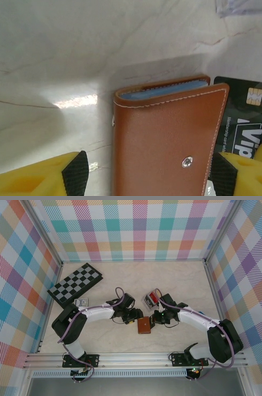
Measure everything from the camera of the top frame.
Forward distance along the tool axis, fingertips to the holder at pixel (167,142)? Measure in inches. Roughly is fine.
1 in

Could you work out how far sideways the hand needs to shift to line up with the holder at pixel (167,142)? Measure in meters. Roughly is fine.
right by 0.01 m

